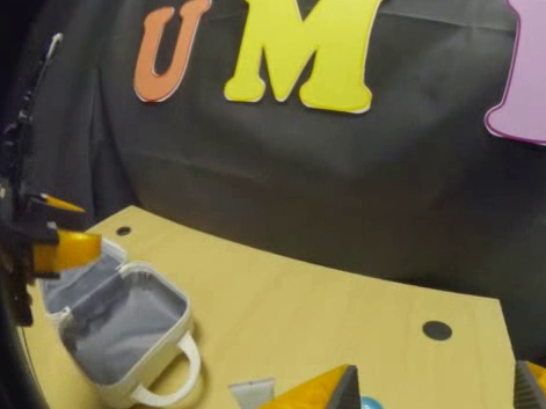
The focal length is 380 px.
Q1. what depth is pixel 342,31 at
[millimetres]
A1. about 641 mm

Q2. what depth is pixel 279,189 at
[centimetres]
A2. about 78.8 cm

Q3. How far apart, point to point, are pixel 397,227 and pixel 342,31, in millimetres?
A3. about 442 mm

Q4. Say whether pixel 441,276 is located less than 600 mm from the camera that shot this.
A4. no

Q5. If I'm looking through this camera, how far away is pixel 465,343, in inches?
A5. about 21.8 in

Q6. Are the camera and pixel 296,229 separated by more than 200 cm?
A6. no

